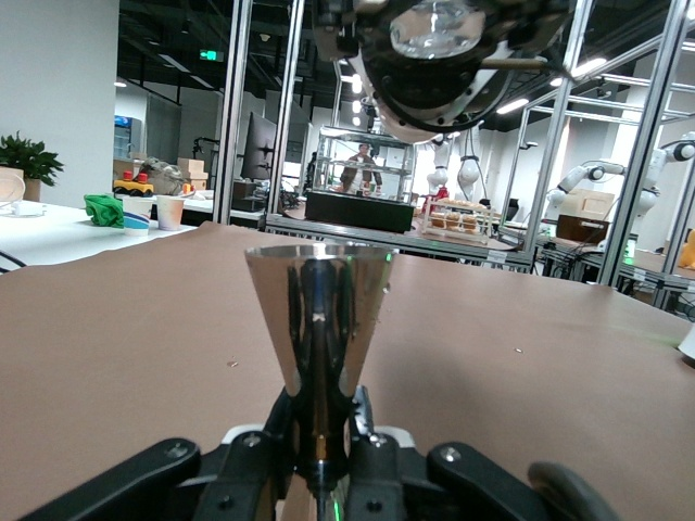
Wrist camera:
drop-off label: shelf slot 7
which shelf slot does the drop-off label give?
slot 7

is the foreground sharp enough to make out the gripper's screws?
Yes, the foreground is reasonably sharp and the screws on the gripper are visible.

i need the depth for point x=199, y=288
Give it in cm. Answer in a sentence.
The distance from the camera to point x=199, y=288 is 61.4 cm.

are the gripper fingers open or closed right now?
closed around the metal jigger

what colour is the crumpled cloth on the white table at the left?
green

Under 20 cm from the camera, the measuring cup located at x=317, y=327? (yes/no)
yes

